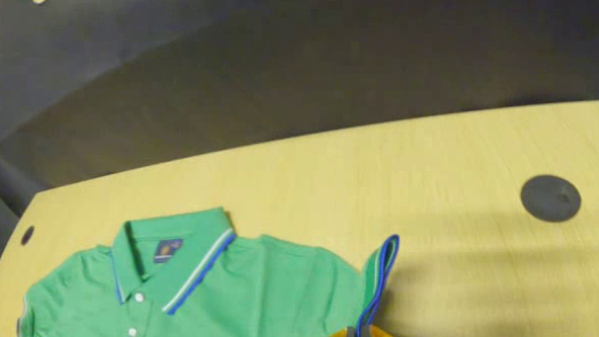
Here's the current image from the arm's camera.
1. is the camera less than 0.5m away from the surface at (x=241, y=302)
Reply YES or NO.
YES
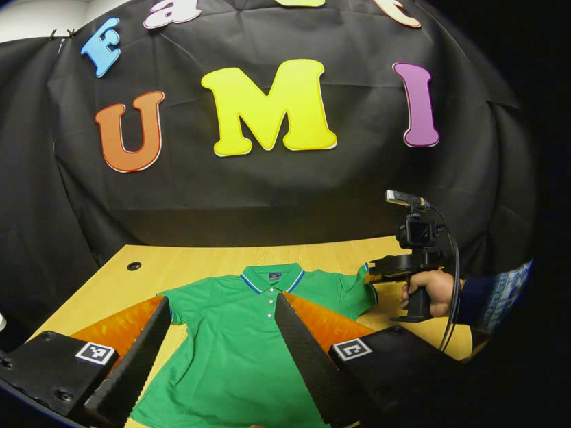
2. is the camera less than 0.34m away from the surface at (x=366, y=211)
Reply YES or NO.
NO
